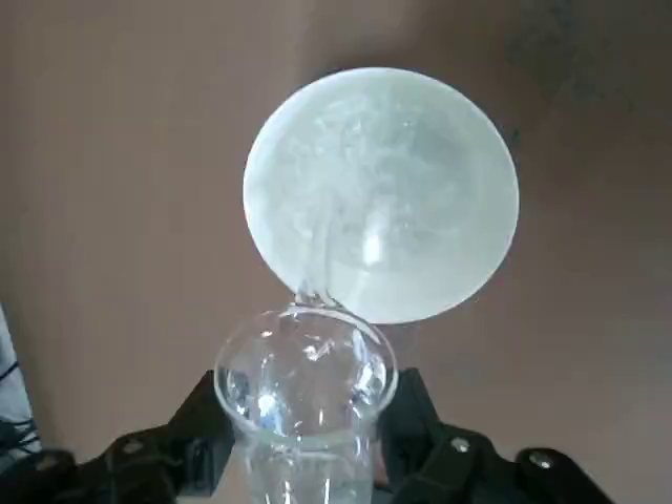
(1) which is nearer, the spot at pixel (311,46) or the spot at pixel (155,248)
Solution: The spot at pixel (311,46).
(2) Compute the depth of the spot at pixel (145,142) in camera coordinates. I need it in cm.
Solution: About 23.0 centimetres.
(3) What distance separates the spot at pixel (634,279) from the camera in cm?
Solution: About 21.6 centimetres.
